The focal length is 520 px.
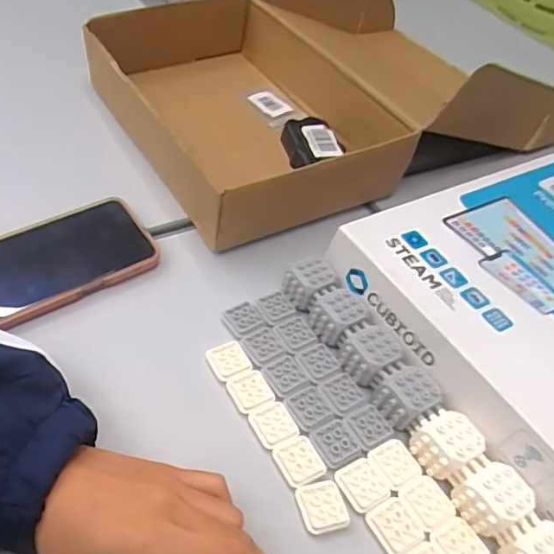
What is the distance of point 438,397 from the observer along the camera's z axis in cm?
36.3

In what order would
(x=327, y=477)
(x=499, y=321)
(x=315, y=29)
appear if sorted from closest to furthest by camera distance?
1. (x=327, y=477)
2. (x=499, y=321)
3. (x=315, y=29)

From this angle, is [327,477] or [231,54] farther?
[231,54]

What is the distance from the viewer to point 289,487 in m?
0.329

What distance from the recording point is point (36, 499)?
25.2cm

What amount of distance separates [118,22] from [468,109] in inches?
14.43

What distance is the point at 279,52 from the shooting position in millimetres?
673

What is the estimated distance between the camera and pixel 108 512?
0.251m

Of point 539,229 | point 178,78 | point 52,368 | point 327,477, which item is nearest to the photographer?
point 52,368

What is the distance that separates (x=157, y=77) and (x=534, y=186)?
1.343ft

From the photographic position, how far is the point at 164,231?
1.495ft

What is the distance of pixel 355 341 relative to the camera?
0.381 meters

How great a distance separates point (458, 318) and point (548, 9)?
0.891 metres

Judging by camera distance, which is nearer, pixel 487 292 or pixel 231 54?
pixel 487 292

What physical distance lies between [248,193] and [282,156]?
160 mm

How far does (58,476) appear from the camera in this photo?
0.261 meters

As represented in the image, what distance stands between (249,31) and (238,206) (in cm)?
34.5

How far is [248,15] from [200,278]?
37.8cm

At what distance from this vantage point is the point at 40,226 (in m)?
0.413

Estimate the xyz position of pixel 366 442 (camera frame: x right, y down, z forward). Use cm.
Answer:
(5.6, 11.0, 35.9)

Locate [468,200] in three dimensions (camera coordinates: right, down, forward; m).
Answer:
(0.155, -0.064, 0.471)

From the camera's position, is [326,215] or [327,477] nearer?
[327,477]

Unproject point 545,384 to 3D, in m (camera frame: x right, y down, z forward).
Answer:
(0.162, 0.067, 0.355)
